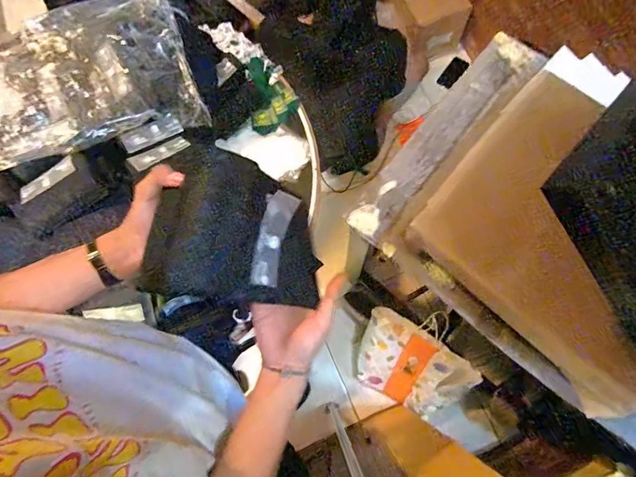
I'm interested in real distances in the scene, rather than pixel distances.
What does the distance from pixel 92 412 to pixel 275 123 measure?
2.817ft

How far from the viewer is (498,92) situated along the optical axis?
796mm

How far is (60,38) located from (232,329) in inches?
28.79

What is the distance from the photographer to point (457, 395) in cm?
122.7

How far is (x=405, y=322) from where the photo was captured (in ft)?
3.962

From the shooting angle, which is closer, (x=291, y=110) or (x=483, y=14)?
(x=291, y=110)

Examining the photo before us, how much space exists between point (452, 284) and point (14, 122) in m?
0.780

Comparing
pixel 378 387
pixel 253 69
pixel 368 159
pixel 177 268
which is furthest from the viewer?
pixel 368 159

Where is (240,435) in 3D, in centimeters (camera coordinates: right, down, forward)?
(-8.2, 21.0, 42.1)

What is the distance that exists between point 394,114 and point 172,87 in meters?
1.015

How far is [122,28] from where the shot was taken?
2.389ft

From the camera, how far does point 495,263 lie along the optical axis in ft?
2.199

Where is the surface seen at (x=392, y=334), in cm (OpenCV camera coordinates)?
(22.6, 29.2, 120.8)

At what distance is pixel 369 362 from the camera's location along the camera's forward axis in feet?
4.157

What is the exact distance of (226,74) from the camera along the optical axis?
0.897 meters

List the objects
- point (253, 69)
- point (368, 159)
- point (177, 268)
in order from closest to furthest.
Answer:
1. point (177, 268)
2. point (253, 69)
3. point (368, 159)

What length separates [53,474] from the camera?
0.218 m

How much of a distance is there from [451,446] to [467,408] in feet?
1.706

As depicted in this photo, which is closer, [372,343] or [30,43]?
[30,43]

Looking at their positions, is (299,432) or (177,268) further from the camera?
(299,432)

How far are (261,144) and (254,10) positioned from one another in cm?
67.7

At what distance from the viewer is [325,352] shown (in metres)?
1.386

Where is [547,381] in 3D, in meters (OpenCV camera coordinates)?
(0.379, 0.237, 0.655)
